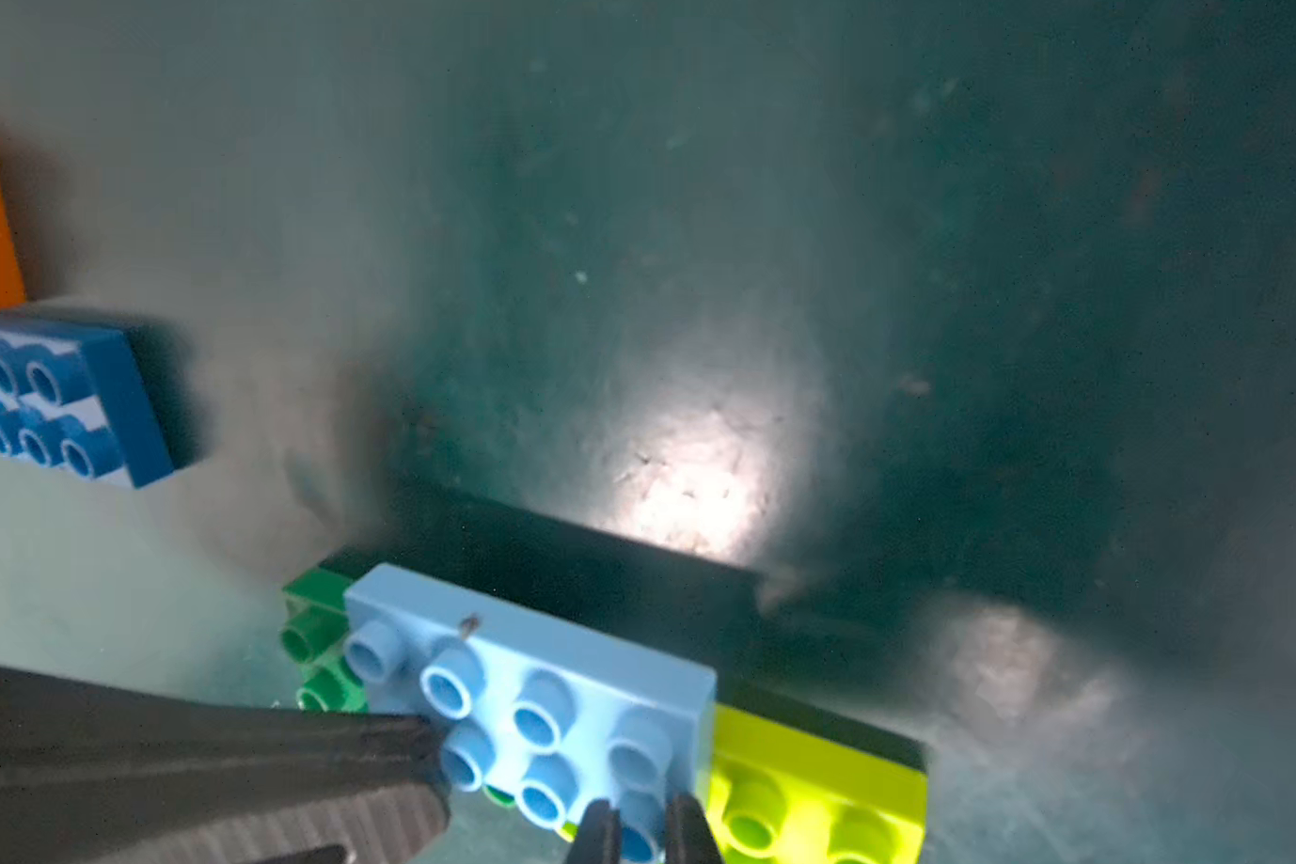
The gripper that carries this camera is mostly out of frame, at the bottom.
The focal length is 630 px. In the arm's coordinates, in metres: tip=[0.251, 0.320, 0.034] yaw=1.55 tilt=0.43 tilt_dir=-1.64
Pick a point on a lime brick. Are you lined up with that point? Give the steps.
Lime brick: pixel (814, 824)
Going straight down, the gripper lands at: (620, 842)
Offset right in the picture ≈ 0.026 m
Offset up in the picture ≈ 0.003 m
Picture right, in the arm's axes = (cos(yaw), sin(yaw)) = (cos(1.55), sin(1.55)) = (0.021, 1.000)
Picture up, in the arm's axes = (-sin(yaw), cos(yaw)) = (-1.000, 0.021)
Move = offset right × picture right + offset up × picture up = 0.026 × (0.021, 1.000) + 0.003 × (-1.000, 0.021) = (-0.002, 0.026) m
Target = tip + move = (0.251, 0.320) + (-0.002, 0.026) = (0.249, 0.346) m
Distance to move = √((-0.002)² + 0.026²) = 0.026 m
Lined up (within 0.02 m)? 0.026 ≥ 0.02, so no
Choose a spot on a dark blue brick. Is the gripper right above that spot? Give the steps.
Dark blue brick: pixel (41, 395)
Going straight down, the gripper lands at: (620, 842)
Offset right in the picture ≈ -0.136 m
Offset up in the picture ≈ 0.045 m
Picture right, in the arm's axes = (cos(yaw), sin(yaw)) = (cos(1.55), sin(1.55)) = (0.021, 1.000)
Picture up, in the arm's axes = (-sin(yaw), cos(yaw)) = (-1.000, 0.021)
Move = offset right × picture right + offset up × picture up = -0.136 × (0.021, 1.000) + 0.045 × (-1.000, 0.021) = (-0.048, -0.135) m
Target = tip + move = (0.251, 0.320) + (-0.048, -0.135) = (0.203, 0.185) m
Distance to move = √((-0.048)² + (-0.135)²) = 0.143 m
Lined up (within 0.02 m)? 0.143 ≥ 0.02, so no
